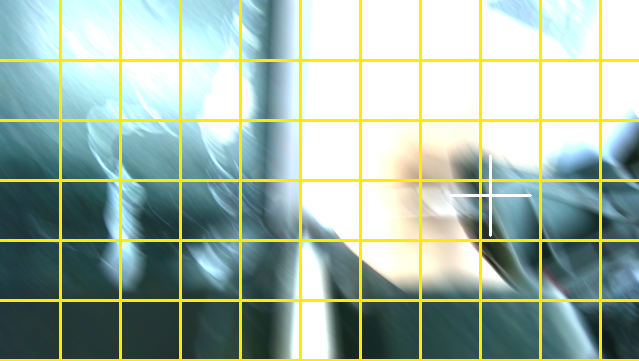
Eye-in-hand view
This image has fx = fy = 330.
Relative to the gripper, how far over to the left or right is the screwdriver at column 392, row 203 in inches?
Right by 2.1 inches

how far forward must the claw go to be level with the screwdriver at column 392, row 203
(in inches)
About 1.7 inches

